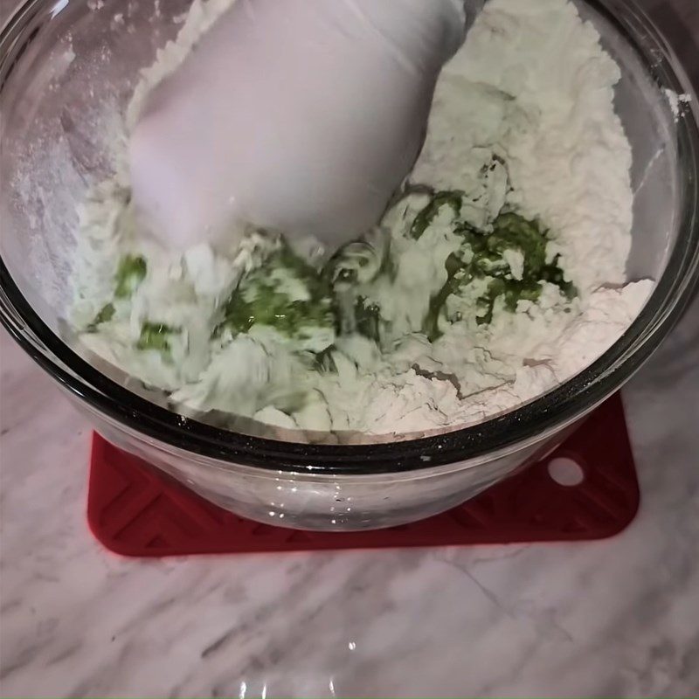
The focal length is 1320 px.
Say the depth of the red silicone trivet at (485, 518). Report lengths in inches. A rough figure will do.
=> About 17 inches from the camera.
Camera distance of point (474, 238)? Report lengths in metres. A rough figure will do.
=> 0.42 metres or so.
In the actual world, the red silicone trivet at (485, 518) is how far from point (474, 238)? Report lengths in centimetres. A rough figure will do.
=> roughly 9 centimetres
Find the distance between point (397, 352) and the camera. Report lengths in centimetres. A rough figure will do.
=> Somewhere near 41 centimetres.
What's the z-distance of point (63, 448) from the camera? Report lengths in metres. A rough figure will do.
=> Its depth is about 0.45 metres.
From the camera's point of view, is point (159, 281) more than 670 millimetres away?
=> no
